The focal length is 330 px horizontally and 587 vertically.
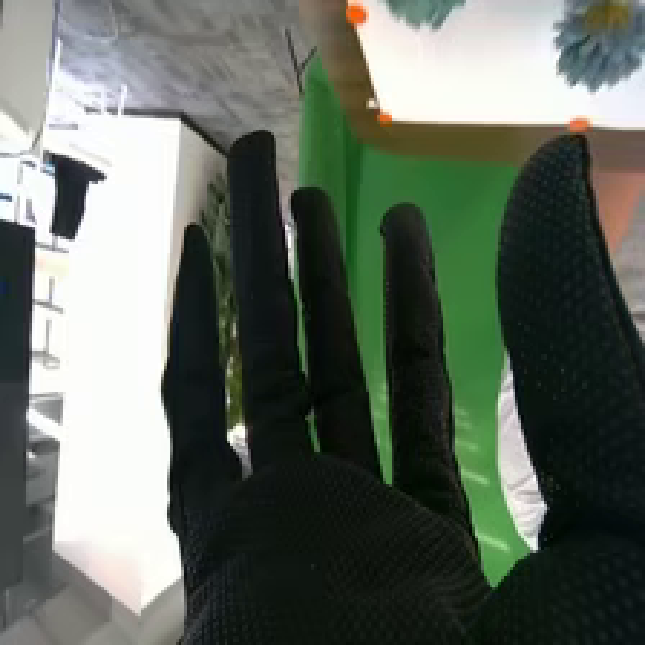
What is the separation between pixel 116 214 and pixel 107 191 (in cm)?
11.4

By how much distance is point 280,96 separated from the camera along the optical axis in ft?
5.49

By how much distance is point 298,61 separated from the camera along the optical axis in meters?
1.44

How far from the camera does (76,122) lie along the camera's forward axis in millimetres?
2270

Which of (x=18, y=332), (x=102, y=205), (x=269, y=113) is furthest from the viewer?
(x=102, y=205)

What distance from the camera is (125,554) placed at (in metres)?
2.25

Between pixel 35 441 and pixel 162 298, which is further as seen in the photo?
pixel 35 441

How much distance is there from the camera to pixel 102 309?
7.271 feet

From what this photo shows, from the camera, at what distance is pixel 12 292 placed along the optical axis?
52.5 centimetres

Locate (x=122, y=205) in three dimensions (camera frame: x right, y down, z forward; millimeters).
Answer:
(-1367, -433, 2171)

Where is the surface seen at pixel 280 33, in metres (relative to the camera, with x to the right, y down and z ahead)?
(-0.190, -0.683, 1.368)

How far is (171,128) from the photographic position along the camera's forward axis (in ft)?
6.88

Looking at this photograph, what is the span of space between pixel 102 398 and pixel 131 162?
36.88 inches

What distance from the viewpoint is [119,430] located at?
2.22 meters

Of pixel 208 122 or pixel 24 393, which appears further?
pixel 208 122

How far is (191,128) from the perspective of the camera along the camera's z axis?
2125 mm

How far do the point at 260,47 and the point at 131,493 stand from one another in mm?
1884

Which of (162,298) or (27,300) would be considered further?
(162,298)

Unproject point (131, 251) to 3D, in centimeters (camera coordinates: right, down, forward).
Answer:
(-130.2, -25.7, 216.3)

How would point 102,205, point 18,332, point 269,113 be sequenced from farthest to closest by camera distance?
point 102,205, point 269,113, point 18,332

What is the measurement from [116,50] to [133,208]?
0.62 metres

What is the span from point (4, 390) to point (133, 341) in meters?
1.83

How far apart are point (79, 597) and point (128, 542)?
75.2 centimetres
